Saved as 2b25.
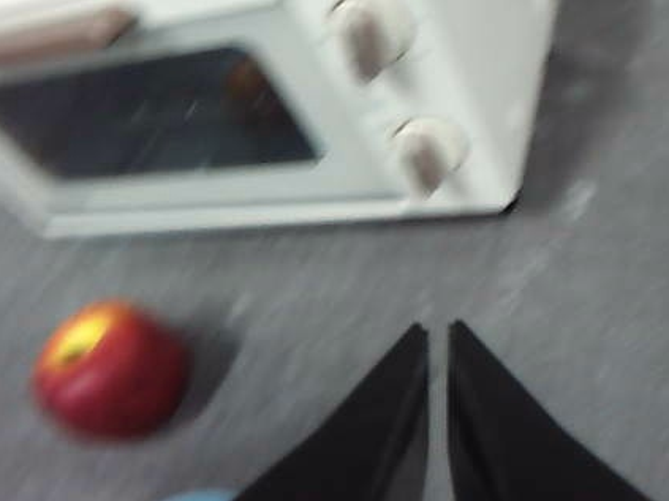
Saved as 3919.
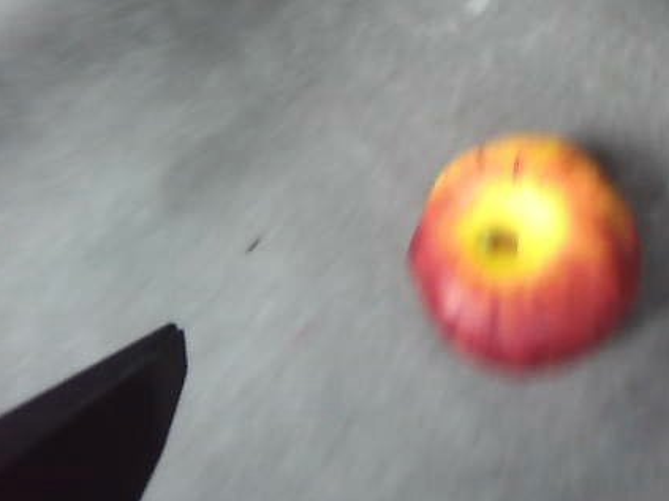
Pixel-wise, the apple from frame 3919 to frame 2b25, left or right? left
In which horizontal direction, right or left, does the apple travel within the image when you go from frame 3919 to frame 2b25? left
